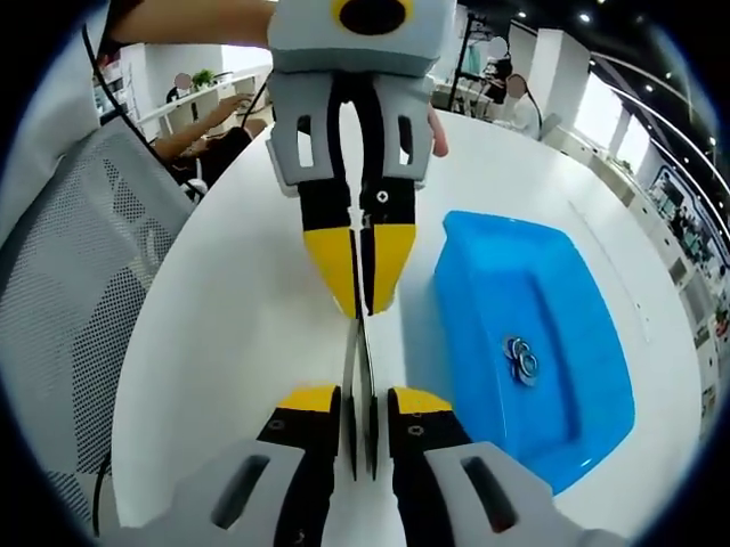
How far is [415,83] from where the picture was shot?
0.299 ft

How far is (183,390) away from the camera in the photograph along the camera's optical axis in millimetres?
107

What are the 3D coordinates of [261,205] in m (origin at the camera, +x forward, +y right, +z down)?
(0.217, -0.105, -0.073)

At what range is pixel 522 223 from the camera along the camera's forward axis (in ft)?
0.483

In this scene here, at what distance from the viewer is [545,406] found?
115 millimetres

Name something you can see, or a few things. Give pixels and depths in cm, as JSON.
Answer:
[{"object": "tweezers", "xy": [359, 337], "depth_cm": 14.3}]

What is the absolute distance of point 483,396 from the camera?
0.307ft

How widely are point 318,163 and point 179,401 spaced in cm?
16.0

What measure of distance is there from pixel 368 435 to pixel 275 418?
6.1cm

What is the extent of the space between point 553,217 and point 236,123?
12.560 ft

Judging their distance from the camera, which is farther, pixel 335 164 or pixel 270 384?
pixel 270 384

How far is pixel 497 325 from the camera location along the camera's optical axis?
0.153 m

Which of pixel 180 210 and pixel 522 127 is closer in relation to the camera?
pixel 180 210

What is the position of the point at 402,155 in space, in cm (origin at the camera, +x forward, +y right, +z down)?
(10.2, 1.7, -5.8)

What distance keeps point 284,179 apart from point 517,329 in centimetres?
17.8

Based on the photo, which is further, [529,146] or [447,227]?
[529,146]

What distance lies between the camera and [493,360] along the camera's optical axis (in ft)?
0.294

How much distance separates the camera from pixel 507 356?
13.7cm
